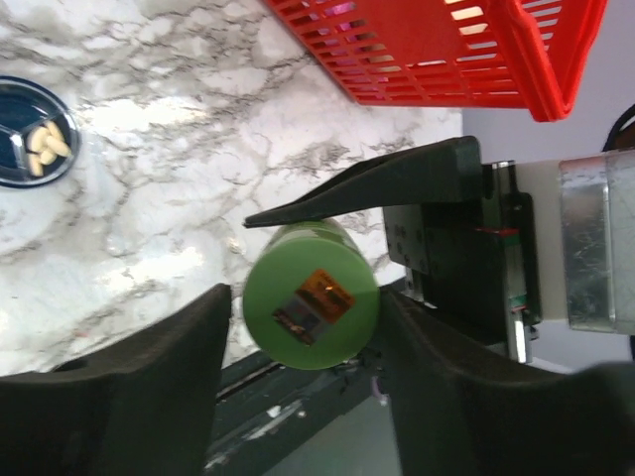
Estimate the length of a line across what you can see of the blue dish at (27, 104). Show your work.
Physical size ≈ 6.9 cm
Edge pixels: (40, 86), (40, 185)
Size in pixels = 185 − 86 = 99 px
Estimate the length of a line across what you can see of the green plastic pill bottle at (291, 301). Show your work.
Physical size ≈ 4.7 cm
Edge pixels: (245, 320), (371, 271)
Size in pixels = √((371 − 245)² + (320 − 271)²) = 135 px
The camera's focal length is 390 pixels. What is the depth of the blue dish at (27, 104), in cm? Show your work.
Depth = focal length × physical size / size in pixels = 390 × 6.9 / 99 = 27.2 cm
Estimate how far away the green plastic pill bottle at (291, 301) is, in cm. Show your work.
Depth = focal length × physical size / size in pixels = 390 × 4.7 / 135 = 13.6 cm
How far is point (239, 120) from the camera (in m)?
0.393
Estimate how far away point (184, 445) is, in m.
0.095
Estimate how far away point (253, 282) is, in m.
0.134
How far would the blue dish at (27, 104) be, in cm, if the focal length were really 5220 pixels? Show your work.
Depth = focal length × physical size / size in pixels = 5220 × 6.9 / 99 = 363.8 cm
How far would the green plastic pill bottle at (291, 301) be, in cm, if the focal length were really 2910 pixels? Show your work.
Depth = focal length × physical size / size in pixels = 2910 × 4.7 / 135 = 101.3 cm
